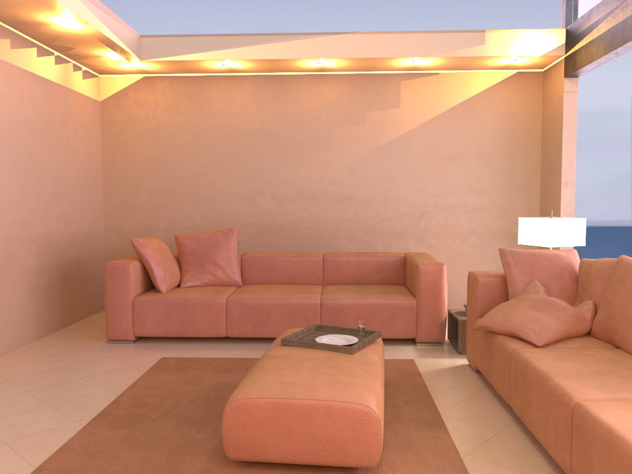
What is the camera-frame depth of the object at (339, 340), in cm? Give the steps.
Edges: (315, 339), (358, 339)
Physical size across the view ≈ 24.3 cm
Size in pixels = 358 - 315 = 43 px
Focal length ≈ 550 px
Depth = focal length × physical size / size in pixels = 550 × 24.3 / 43 = 310.8 cm
